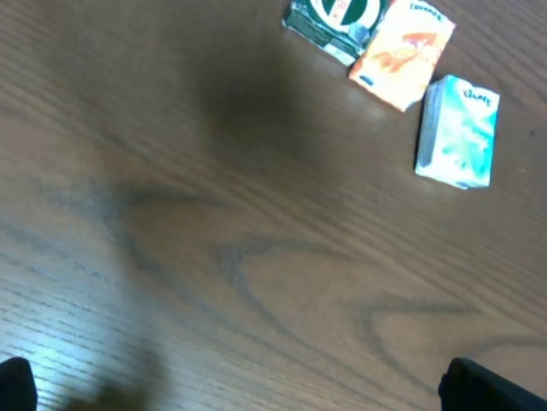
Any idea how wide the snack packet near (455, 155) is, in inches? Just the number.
2.1
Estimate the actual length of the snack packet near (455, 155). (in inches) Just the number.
3.0
